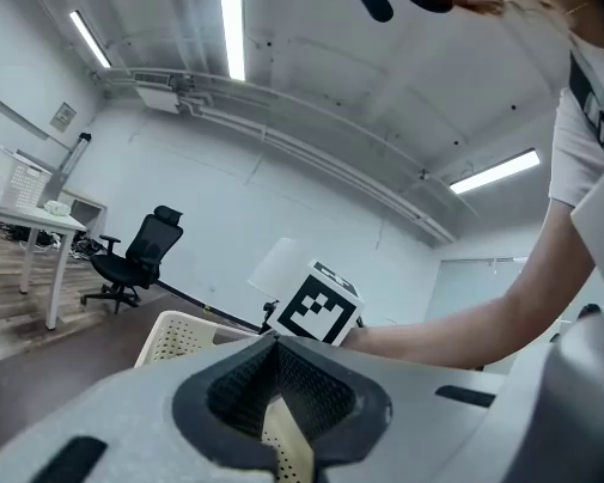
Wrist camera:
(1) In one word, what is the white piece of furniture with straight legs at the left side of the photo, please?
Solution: Table
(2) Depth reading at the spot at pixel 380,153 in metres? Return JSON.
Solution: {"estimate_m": 2.83}
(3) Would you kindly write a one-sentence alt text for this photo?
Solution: A tilted wide-angle view from a gripper shows a person's arm reaching into a white-walled room beside a cube with a black and white marker.
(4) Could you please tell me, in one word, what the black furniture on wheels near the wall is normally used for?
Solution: Sitting
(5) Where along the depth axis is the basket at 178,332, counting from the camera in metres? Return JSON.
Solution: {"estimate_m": 0.22}
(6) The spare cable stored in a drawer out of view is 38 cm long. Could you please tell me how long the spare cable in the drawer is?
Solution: 38 cm
